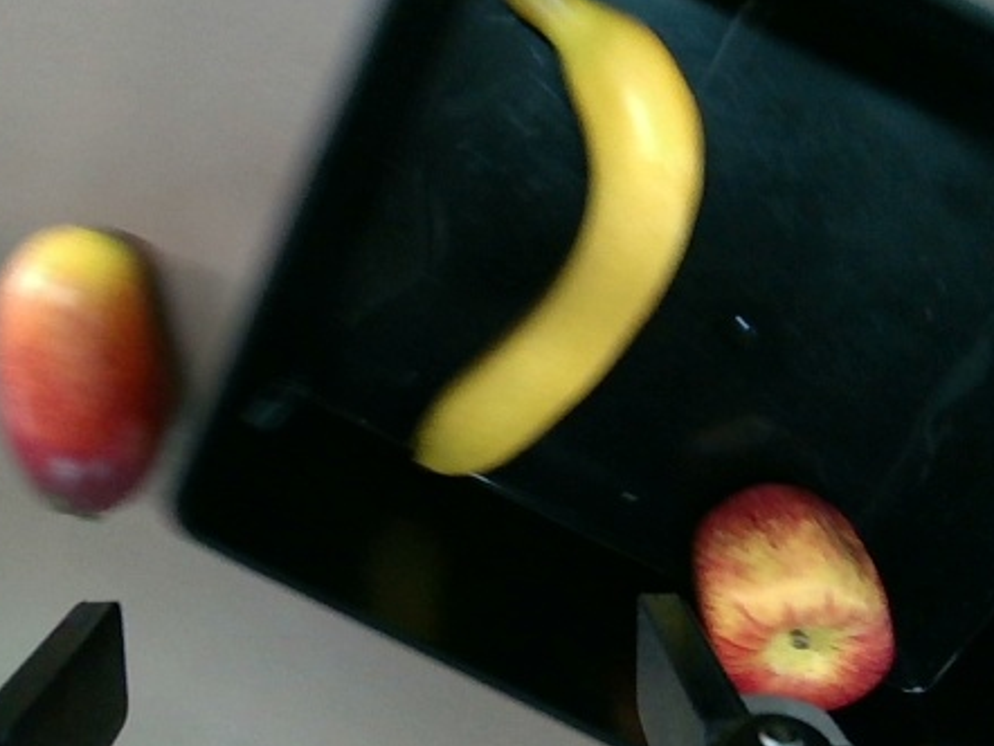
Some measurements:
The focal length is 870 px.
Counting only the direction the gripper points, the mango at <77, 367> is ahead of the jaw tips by 0.169 meters.
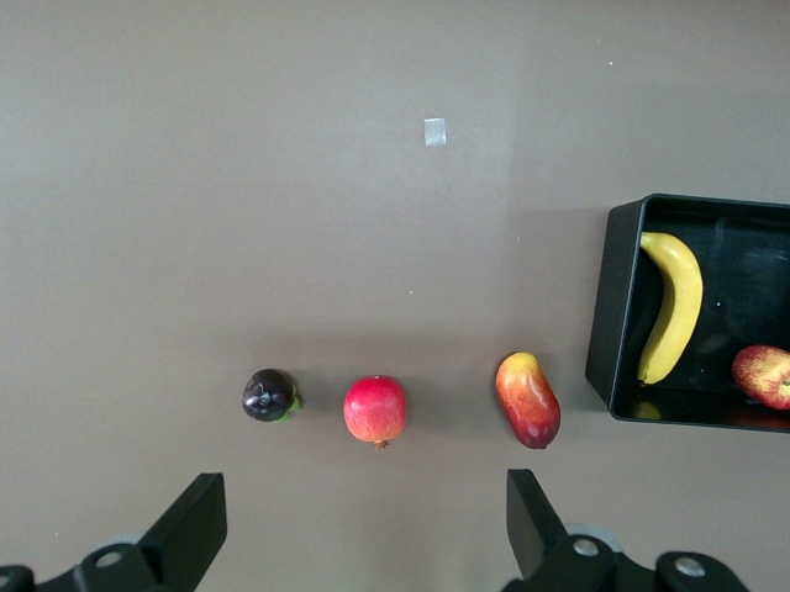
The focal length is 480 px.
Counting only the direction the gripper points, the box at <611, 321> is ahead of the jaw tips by 0.366 meters.
